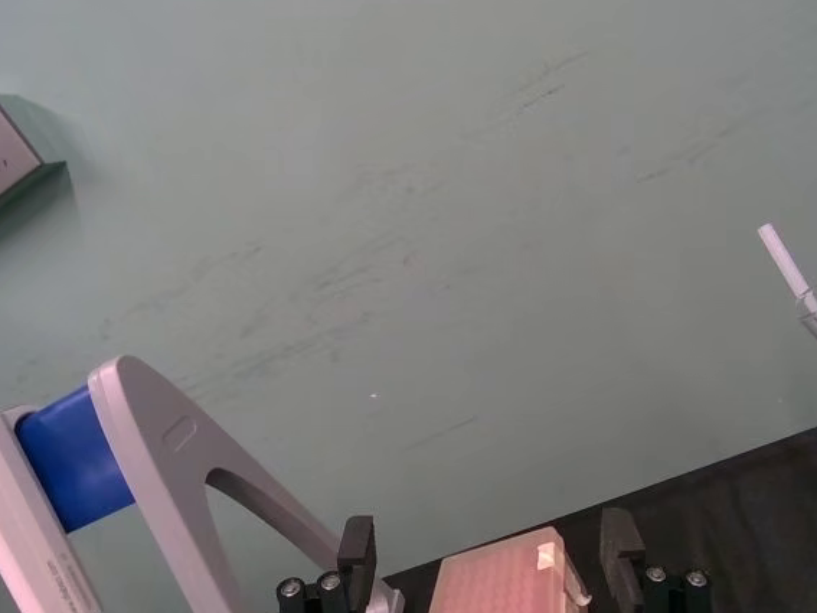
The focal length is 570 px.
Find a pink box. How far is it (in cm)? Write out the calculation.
Location: (512, 592)
Edges: (434, 594), (584, 590)
Size in pixels = √((584 − 434)² + (594 − 590)²) = 150 px
Physical size ≈ 9.1 cm
Depth = focal length × physical size ÷ size in pixels = 570 × 9.1 ÷ 150 = 34.6 cm
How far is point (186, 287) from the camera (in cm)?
71.0
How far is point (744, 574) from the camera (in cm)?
31.8
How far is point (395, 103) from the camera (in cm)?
60.4
